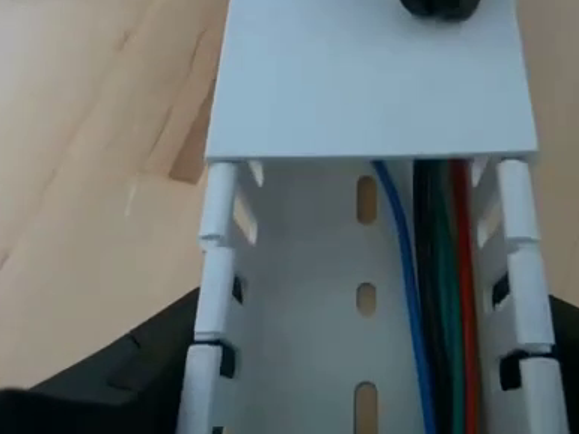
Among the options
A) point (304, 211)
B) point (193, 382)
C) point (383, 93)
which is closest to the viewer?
point (193, 382)

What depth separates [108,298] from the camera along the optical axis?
12.7 centimetres

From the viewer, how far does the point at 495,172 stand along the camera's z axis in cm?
8.9

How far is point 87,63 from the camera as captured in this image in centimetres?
16.2

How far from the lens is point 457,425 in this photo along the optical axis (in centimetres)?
10.1

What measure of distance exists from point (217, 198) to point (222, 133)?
0.49 inches

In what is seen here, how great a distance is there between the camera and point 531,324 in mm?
75

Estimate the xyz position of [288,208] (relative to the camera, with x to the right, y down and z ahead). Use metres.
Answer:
(0.000, -0.002, 0.131)

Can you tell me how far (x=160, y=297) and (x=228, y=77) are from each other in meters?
0.059

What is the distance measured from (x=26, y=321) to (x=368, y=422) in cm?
9.0

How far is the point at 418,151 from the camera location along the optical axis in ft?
0.287

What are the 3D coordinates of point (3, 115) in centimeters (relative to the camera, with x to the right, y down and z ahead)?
(-9.1, -3.2, 16.0)

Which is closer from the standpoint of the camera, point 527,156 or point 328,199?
point 527,156

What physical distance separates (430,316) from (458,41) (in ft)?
0.201

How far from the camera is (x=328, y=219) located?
0.425ft

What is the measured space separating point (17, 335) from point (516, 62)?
135 millimetres

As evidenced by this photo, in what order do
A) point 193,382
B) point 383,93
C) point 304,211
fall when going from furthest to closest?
point 304,211 → point 383,93 → point 193,382

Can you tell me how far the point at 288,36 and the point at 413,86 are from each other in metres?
0.029

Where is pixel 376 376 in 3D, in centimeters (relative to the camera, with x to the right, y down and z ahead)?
(2.0, 3.7, 11.3)

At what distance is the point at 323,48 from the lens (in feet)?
0.326

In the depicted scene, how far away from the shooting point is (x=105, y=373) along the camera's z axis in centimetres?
6.3

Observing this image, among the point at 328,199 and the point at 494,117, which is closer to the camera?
the point at 494,117

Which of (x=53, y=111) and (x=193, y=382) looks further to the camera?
(x=53, y=111)
